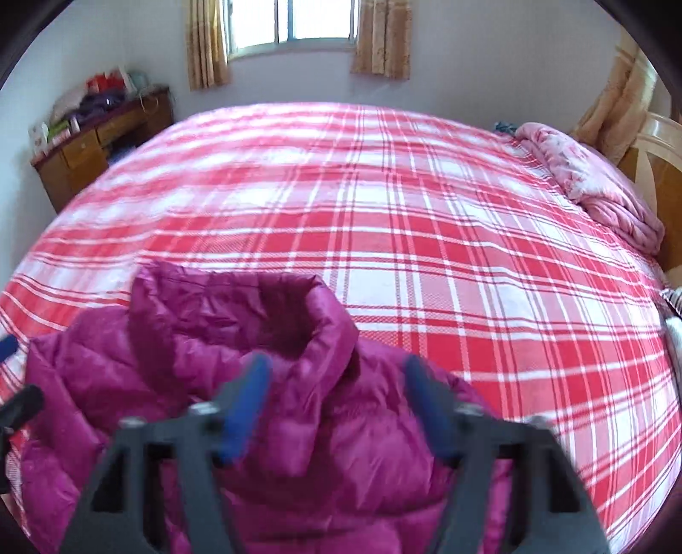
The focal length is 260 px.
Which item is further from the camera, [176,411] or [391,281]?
[391,281]

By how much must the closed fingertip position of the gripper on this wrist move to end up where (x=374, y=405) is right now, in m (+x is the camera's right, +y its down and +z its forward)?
(0.024, 0.030, 0.013)

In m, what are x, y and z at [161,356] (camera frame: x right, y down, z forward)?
(-0.120, 0.045, 0.151)

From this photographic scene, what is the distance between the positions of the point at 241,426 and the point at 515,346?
0.785ft

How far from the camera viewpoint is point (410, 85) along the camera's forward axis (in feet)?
4.169

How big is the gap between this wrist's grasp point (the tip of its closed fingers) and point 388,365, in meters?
0.046

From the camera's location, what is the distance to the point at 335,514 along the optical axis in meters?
0.108

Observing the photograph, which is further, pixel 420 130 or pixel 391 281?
pixel 420 130

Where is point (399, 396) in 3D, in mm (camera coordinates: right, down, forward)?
(40, 63, 146)

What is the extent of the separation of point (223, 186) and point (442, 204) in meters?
0.338

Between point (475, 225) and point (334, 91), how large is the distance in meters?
1.699

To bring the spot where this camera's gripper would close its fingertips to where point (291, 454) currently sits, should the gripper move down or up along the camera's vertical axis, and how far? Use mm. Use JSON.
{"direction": "down", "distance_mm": 46}

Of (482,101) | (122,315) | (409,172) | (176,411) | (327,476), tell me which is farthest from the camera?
(482,101)

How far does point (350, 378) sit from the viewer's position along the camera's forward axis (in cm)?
14.7

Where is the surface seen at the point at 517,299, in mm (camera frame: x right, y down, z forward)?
(201, 9, 233)

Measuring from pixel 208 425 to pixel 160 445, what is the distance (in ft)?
0.055

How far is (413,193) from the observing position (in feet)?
1.169

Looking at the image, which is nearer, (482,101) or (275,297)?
(275,297)

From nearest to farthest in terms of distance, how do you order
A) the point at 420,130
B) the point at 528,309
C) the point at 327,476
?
1. the point at 327,476
2. the point at 528,309
3. the point at 420,130

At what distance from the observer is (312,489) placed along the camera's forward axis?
0.115 meters

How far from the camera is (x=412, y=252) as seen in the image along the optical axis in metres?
0.270

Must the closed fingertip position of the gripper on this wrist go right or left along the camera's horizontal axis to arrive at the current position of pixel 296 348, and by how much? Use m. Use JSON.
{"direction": "left", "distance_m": 0.026}

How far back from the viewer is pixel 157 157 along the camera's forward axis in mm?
532

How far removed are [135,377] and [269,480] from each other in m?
0.124

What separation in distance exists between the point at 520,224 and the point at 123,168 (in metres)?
0.978

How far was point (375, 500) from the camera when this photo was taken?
0.109m

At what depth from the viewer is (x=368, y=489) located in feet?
0.367
